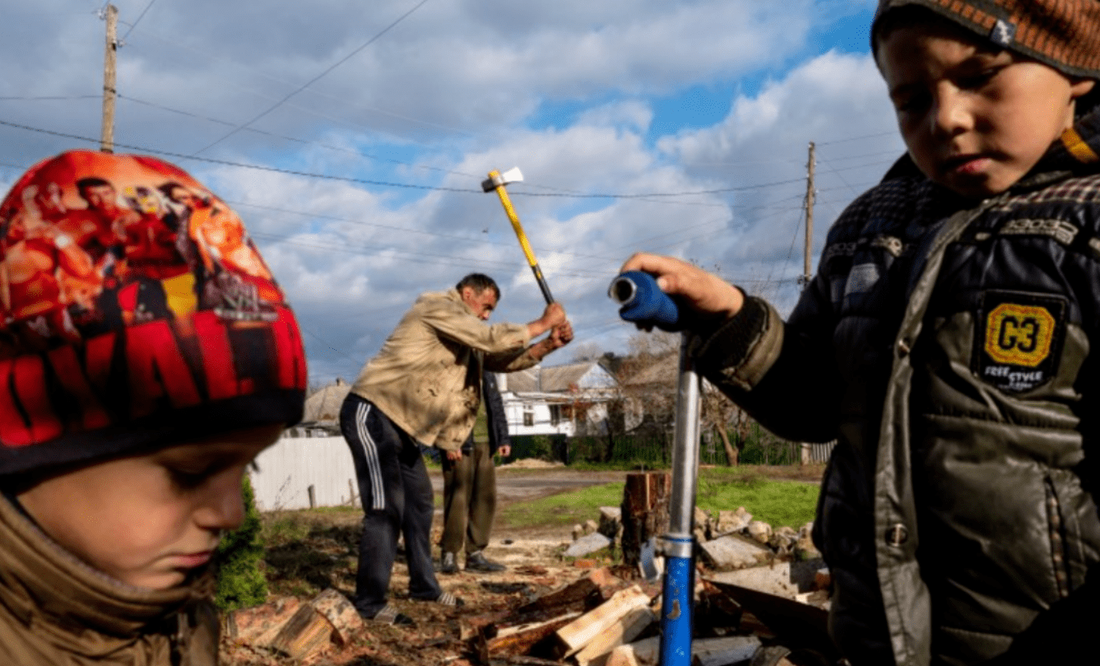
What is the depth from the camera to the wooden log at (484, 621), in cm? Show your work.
Opposite edges: (458, 628), (509, 615)
Real size across the line of sight ≈ 30.6 cm
Size in pixels = √((509 - 458)² + (628 - 615)²) = 53 px
Focal length ≈ 1020 px
Depth = focal length · real size / size in pixels = 1020 · 30.6 / 53 = 588.9 cm
